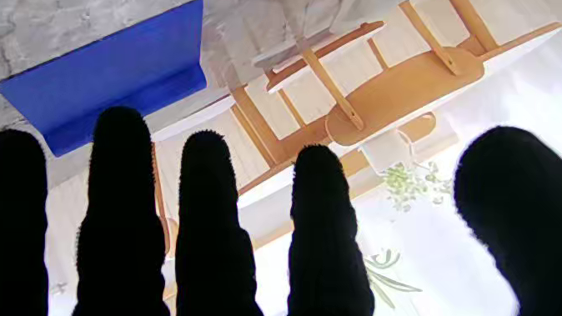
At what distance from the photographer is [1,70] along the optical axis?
18.9 centimetres

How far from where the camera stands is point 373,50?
1.730 ft

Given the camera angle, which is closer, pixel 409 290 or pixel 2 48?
pixel 2 48

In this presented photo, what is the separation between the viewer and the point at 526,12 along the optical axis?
1.687 ft

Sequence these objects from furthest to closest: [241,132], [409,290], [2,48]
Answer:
1. [241,132]
2. [409,290]
3. [2,48]

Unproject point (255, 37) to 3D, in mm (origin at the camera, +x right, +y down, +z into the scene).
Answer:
(-21, -98, 360)

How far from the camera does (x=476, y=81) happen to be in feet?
1.649

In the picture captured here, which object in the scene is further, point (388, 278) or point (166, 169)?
point (166, 169)

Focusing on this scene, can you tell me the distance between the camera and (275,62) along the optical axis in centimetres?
50.1

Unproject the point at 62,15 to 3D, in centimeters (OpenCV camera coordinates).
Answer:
(-9.0, -5.8, 17.3)

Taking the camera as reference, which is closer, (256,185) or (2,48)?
(2,48)

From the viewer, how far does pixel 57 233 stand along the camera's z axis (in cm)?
52.6

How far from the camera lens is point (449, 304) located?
469 mm

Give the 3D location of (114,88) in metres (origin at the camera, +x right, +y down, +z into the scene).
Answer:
(-0.103, -0.042, 0.269)

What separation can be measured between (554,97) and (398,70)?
0.153 meters

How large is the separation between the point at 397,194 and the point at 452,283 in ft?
0.312

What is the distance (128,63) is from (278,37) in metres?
0.180

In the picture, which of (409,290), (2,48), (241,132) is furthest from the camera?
(241,132)

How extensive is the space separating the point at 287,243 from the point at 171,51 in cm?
29.6

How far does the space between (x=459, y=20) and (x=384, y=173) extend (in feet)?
0.640

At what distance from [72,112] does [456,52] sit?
41.3 centimetres

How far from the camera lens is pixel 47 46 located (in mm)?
191

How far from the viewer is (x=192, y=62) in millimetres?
294
